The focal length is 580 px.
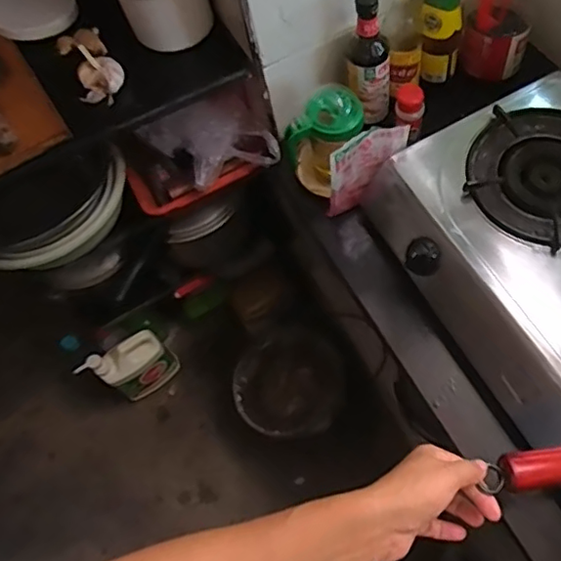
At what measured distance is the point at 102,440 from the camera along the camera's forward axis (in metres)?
1.387

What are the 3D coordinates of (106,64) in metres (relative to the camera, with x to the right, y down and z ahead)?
(-0.225, -0.288, 0.796)

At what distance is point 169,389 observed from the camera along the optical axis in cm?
143.9

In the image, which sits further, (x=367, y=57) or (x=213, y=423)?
(x=213, y=423)

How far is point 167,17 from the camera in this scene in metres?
0.762

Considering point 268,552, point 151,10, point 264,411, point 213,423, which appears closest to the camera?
point 268,552

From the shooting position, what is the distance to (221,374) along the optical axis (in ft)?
4.637

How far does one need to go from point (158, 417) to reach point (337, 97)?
35.27 inches

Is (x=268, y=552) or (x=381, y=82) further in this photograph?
(x=381, y=82)

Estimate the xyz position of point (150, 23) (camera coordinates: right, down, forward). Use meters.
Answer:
(-0.166, -0.338, 0.774)

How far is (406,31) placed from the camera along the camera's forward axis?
0.817m

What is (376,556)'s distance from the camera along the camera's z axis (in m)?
0.419

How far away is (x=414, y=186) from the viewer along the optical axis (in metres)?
0.770

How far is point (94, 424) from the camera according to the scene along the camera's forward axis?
140.2cm

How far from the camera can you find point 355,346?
1321 millimetres

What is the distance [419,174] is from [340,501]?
19.29 inches

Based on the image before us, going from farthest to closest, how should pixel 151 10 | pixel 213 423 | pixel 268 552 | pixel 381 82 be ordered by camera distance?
1. pixel 213 423
2. pixel 381 82
3. pixel 151 10
4. pixel 268 552

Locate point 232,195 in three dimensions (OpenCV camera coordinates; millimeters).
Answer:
(-83, -159, 1089)

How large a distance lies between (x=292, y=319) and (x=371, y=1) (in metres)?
0.779

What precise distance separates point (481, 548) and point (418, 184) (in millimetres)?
668

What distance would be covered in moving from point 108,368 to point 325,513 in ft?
3.107

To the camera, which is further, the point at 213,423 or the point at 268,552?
the point at 213,423

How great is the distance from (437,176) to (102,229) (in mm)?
522
